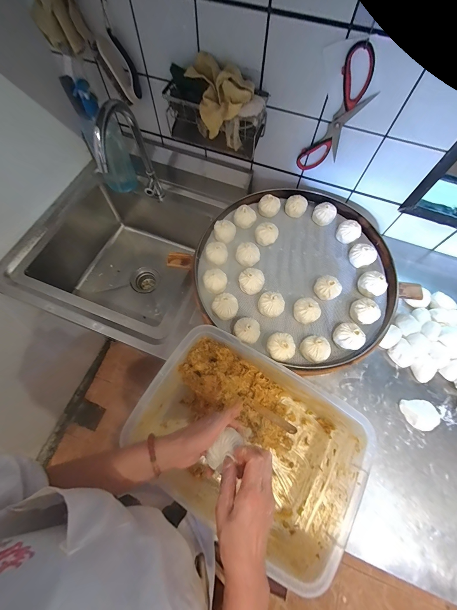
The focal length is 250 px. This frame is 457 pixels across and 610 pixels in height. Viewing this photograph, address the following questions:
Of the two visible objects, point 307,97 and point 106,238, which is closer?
point 307,97

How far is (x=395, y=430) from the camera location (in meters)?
0.559

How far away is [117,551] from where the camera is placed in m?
0.229

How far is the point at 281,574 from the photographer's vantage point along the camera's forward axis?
379 mm

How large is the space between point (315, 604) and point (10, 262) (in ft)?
5.578

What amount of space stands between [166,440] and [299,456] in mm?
329

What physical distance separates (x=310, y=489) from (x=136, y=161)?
3.501ft

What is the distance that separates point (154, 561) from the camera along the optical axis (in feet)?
0.826

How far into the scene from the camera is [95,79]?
66.2 centimetres

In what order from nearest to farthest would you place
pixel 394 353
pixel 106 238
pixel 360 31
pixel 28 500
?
1. pixel 28 500
2. pixel 360 31
3. pixel 394 353
4. pixel 106 238

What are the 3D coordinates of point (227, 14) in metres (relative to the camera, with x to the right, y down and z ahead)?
(-0.001, -0.581, 0.494)

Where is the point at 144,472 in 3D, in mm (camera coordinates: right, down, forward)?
(-119, 239, 351)

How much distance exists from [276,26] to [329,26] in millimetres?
98

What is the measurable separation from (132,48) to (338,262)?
2.356 feet

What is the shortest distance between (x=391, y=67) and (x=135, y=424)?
0.809 m

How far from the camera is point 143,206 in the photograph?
1.059 m

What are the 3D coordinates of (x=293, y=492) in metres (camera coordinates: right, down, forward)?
(0.136, 0.394, 0.517)

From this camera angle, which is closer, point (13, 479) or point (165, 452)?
point (13, 479)

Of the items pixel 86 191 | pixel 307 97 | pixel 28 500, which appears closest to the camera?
pixel 28 500

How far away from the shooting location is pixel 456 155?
21.35 inches

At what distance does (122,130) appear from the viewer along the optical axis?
2.549 ft

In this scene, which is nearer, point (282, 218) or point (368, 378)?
point (368, 378)

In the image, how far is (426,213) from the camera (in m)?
0.671
